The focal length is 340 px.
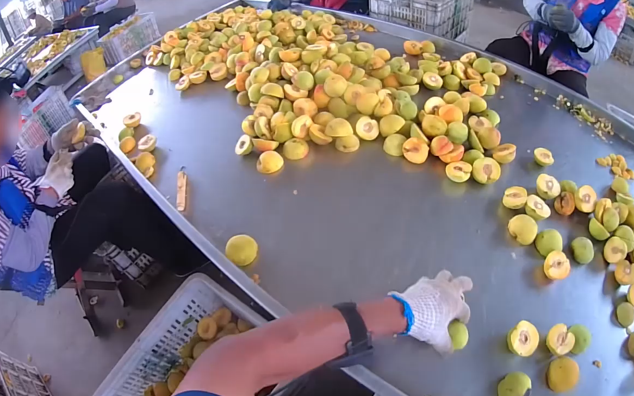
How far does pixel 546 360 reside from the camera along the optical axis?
0.440 m

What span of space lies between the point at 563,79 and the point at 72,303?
2.330 meters

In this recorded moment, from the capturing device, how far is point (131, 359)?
67.5 centimetres

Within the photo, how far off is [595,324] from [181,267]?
1.249m

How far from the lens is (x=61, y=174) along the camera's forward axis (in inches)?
29.29

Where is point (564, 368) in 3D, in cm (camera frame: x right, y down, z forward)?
(42.2, 29.0, 39.9)

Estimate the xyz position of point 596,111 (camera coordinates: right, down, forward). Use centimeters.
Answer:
(99.3, -33.2, 85.7)

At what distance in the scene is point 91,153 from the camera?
1.022 metres

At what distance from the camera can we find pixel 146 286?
3.613ft

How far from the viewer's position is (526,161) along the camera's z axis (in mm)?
758

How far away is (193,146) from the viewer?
3.051 ft

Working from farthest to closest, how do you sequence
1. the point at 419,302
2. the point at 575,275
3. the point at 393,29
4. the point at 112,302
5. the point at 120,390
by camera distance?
the point at 393,29 > the point at 112,302 > the point at 120,390 > the point at 575,275 > the point at 419,302

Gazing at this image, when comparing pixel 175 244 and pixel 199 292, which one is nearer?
pixel 199 292

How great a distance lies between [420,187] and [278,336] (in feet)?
1.681

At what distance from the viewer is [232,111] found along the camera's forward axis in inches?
39.33

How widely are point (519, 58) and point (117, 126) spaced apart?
1702 millimetres

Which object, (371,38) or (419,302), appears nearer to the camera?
(419,302)

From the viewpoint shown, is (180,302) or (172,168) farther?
(172,168)

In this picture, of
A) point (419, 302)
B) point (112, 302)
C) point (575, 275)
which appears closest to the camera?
point (419, 302)

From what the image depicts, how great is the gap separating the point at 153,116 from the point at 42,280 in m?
0.676

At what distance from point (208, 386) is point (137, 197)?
845 millimetres

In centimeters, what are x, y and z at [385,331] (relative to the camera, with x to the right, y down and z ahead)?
(8.8, 17.2, 40.0)

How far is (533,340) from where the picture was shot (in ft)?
1.461
